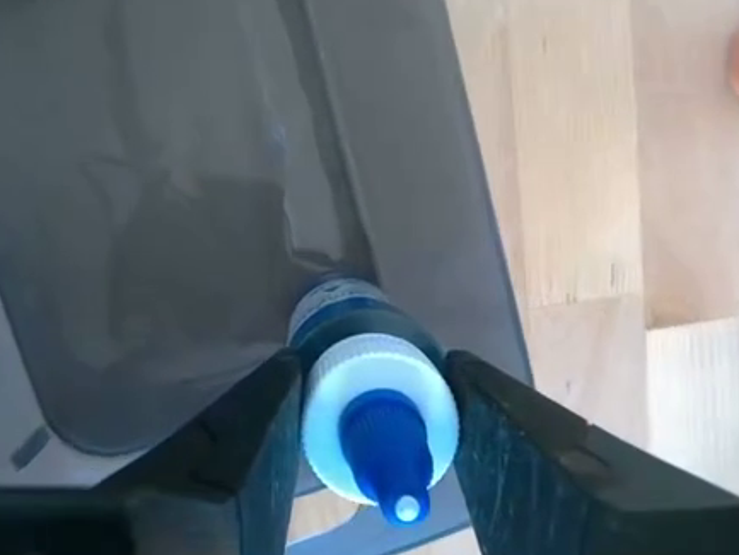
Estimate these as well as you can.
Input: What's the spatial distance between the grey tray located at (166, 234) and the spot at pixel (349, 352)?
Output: That's roughly 10.7 cm.
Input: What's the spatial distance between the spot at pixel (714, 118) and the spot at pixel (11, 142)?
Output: That's roughly 24.4 cm.
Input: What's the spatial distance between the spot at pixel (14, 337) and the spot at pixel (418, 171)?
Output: That's roughly 14.4 cm.
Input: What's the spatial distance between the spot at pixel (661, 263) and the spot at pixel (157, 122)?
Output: That's roughly 18.8 cm.
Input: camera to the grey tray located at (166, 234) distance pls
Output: Approximately 17.4 cm.
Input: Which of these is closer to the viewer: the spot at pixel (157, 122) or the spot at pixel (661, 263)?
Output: The spot at pixel (157, 122) is closest.
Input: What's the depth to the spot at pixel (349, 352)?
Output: I'd estimate 9.2 cm.
